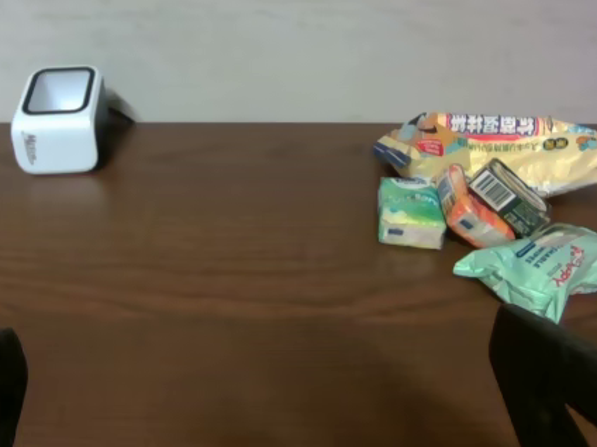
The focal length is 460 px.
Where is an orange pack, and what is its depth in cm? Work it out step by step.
Location: (476, 222)
Edges: (450, 226), (480, 203)
Apparent size = √((480 − 450)² + (226 − 203)²) = 38 px
Actual size ≈ 3.1 cm
Distance = focal length × actual size ÷ apparent size = 460 × 3.1 ÷ 38 = 37.5 cm
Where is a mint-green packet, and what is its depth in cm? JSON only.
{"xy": [561, 263], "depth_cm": 31.4}
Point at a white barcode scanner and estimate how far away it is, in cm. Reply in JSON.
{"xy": [62, 110], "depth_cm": 49.1}
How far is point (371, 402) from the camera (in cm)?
26.7
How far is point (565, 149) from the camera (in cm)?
40.0
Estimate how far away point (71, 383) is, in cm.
28.2
